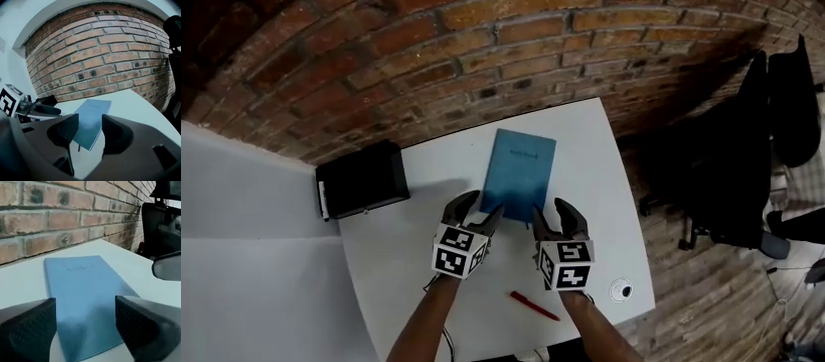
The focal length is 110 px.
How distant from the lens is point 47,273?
22.4 cm

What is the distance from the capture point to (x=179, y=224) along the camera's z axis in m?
0.508

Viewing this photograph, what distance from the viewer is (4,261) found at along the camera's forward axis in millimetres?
206

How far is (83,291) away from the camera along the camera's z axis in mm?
167

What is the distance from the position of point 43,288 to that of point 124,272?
196mm

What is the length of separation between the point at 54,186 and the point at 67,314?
26.1 cm

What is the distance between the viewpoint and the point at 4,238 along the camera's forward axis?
0.183 metres

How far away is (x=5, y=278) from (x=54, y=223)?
0.563 feet

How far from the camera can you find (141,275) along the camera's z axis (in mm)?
292

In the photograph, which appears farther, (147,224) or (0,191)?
(147,224)

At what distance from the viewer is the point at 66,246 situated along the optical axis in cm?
34.0

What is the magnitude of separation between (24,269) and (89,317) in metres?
0.166

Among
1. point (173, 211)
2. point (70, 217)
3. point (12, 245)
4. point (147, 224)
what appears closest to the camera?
point (12, 245)

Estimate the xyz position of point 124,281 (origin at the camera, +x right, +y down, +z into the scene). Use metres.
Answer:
(0.074, 0.022, 0.244)

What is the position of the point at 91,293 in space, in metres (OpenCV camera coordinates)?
(0.001, 0.031, 0.166)

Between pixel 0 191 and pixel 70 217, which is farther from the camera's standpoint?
pixel 70 217

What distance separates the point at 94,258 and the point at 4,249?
21.9 cm

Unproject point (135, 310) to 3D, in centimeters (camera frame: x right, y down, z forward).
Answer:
(3.0, 2.7, 7.6)

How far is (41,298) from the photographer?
178mm

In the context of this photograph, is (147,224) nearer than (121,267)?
No

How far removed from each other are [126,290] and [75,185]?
286 mm

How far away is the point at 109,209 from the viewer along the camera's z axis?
43.0 cm

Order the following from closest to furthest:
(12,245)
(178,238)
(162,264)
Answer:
1. (162,264)
2. (12,245)
3. (178,238)
